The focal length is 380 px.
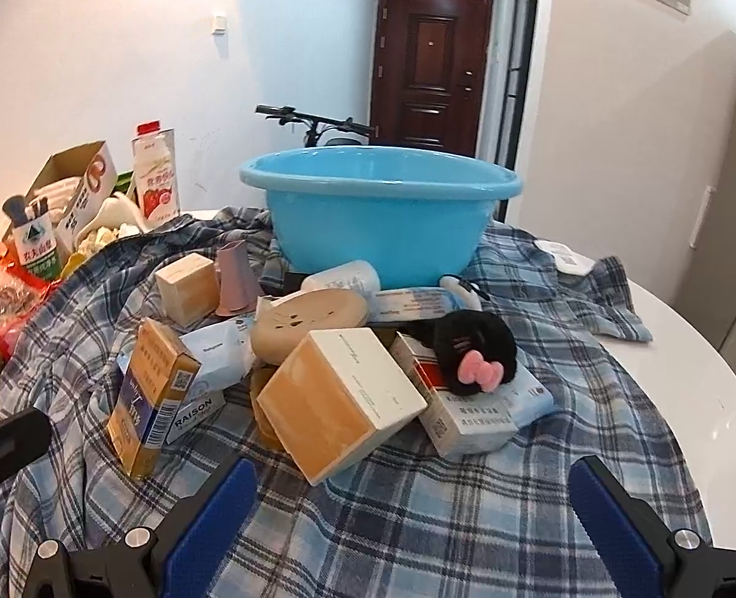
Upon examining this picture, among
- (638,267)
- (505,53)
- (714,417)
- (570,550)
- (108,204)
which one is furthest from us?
(505,53)

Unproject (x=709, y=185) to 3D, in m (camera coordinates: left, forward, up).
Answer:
(-1.542, 1.152, 0.611)

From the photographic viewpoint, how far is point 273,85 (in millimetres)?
1684

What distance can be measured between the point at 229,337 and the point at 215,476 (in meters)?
0.18

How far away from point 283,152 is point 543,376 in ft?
1.31

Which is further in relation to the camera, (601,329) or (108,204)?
(108,204)

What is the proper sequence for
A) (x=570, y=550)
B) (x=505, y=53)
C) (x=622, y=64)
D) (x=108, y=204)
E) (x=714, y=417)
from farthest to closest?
(x=505, y=53) → (x=622, y=64) → (x=108, y=204) → (x=714, y=417) → (x=570, y=550)

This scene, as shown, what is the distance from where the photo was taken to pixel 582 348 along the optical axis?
0.997ft

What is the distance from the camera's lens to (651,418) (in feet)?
0.75

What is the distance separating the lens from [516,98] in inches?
87.50

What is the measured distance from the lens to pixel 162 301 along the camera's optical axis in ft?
1.13

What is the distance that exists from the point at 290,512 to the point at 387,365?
10.1cm

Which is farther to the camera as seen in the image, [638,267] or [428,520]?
[638,267]

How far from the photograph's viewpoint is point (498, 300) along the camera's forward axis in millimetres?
365

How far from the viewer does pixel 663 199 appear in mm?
1274

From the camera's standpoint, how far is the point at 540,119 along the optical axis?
50.98 inches

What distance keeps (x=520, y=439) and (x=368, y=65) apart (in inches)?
158.47

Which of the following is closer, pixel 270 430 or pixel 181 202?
pixel 270 430

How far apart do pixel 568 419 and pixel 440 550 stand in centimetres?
13.3

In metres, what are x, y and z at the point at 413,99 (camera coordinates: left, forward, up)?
(-0.421, 3.602, 2.148)

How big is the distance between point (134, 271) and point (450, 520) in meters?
0.40

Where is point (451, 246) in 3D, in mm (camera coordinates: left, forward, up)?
(-75, 340, 50)

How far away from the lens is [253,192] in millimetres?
1747
